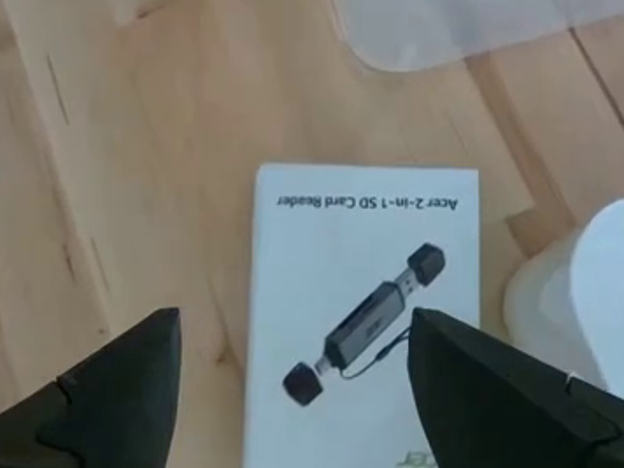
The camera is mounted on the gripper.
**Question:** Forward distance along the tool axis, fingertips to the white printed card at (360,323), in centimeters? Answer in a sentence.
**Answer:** Only counting the approach direction, the white printed card at (360,323) is forward of the fingertip plane by 9.0 cm.

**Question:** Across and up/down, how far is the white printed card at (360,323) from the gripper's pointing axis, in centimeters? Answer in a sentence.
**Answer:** The in-plane displacement from the gripper axis to the white printed card at (360,323) amounts to 2.9 cm to the right and 4.5 cm down.

